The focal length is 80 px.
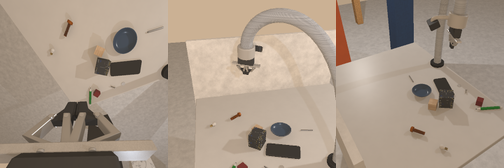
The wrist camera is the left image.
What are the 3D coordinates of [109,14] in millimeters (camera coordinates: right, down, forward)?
(113, -300, 334)

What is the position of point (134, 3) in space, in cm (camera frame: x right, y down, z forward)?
(20.7, -32.9, 30.5)

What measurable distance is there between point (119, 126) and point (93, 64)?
1.976 m

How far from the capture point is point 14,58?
57.90 inches

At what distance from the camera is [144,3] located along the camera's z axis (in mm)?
300

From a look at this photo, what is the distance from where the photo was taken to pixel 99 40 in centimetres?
38.0

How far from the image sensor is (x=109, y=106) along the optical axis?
1.629m

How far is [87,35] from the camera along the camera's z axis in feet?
1.247

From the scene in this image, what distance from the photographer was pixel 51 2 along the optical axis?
351 mm

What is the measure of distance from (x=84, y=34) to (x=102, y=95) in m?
0.362

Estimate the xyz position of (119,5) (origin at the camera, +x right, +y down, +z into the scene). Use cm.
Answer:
(14.9, -32.6, 31.6)

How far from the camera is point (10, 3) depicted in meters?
0.377

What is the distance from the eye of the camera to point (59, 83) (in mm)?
517

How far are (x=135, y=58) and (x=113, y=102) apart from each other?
1.335 metres

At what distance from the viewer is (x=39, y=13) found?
0.375 metres
